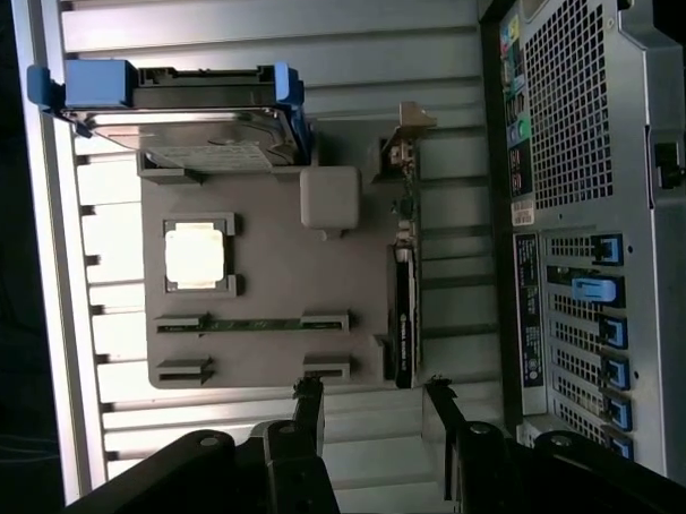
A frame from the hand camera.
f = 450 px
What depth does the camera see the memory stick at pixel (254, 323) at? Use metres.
Close to 0.340 metres.
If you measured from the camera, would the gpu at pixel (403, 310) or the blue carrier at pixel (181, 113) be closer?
The blue carrier, it seems.
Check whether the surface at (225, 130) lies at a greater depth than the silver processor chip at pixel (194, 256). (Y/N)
N
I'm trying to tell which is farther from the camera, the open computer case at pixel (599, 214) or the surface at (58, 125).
The surface at (58, 125).
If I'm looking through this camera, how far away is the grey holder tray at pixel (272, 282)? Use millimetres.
I'd estimate 351 millimetres.
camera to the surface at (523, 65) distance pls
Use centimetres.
30.1 centimetres.
